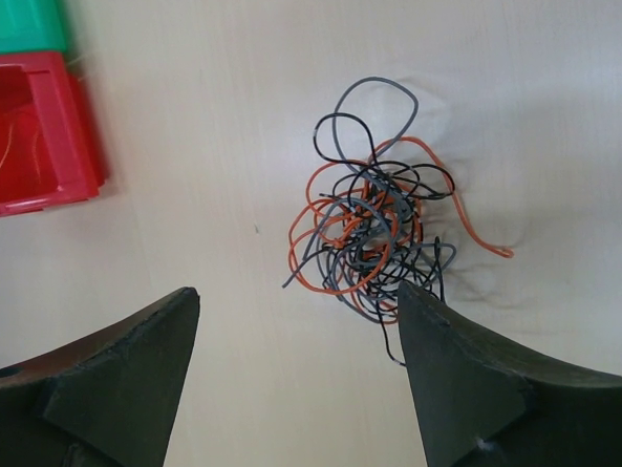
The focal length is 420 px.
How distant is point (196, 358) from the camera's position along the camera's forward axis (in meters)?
0.37

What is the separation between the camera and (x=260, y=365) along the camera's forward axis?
328 mm

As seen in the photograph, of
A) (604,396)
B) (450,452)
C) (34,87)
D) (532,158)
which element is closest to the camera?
(604,396)

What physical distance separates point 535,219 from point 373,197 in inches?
3.21

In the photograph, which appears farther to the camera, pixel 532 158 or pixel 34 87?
pixel 34 87

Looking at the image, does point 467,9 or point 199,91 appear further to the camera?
point 199,91

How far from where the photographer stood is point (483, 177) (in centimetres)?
21.2

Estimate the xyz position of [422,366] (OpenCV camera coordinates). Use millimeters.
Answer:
(31, 37, 116)

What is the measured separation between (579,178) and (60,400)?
8.38 inches

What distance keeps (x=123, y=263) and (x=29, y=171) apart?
15.8 centimetres

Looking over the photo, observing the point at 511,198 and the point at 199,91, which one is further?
the point at 199,91

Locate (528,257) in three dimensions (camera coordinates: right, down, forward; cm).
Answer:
(11.0, 1.2, 20.9)

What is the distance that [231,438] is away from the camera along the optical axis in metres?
0.37

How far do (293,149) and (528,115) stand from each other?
13.5cm

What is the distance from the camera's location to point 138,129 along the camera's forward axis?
1.115 ft

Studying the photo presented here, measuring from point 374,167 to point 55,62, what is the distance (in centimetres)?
27.7

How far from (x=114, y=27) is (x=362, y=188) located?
0.806 ft

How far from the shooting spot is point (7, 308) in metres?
0.56

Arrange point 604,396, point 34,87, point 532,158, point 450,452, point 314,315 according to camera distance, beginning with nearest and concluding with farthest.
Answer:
point 604,396, point 450,452, point 532,158, point 314,315, point 34,87

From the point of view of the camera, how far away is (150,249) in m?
0.37

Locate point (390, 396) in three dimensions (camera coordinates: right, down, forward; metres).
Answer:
(0.053, 0.107, 0.271)

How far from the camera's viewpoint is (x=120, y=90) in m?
0.34

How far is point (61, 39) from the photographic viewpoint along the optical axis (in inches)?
13.26
